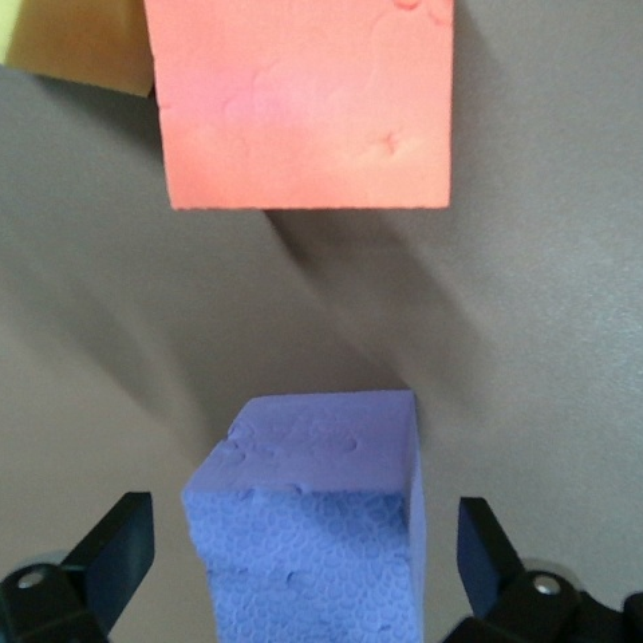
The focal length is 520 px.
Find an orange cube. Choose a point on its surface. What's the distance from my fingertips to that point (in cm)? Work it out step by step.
Where the fingertips would meet: pixel (306, 523), depth: about 16.4 cm
Orange cube: pixel (310, 101), depth: about 10.0 cm
Ahead = object depth - fingertip depth = 10.0 - 16.4 = -6.4 cm
Right of the fingertips: about 0.5 cm
Down from the fingertips: about -10.6 cm
Straight-line distance = sqrt(ahead^2 + right^2 + down^2) = sqrt((-6.4)^2 + 0.5^2 + (-10.6)^2) = 12.4 cm
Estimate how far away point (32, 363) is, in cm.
20.0
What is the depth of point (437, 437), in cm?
18.3
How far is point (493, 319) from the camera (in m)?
0.168
